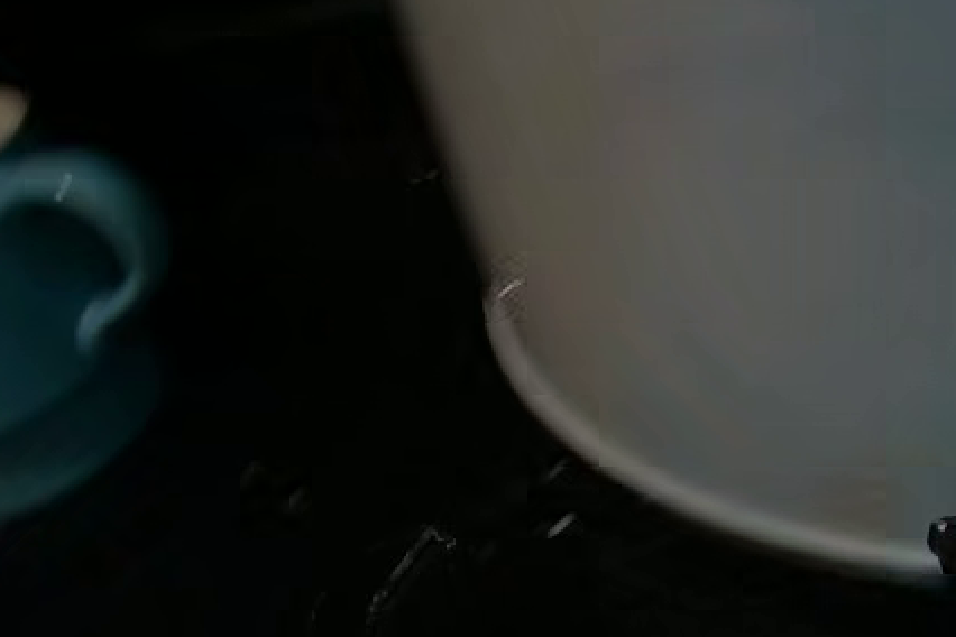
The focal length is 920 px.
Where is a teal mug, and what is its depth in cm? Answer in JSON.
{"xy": [23, 252], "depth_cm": 19.5}
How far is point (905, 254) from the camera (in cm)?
10.9
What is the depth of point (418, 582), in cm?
8.8
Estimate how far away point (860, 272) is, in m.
0.113
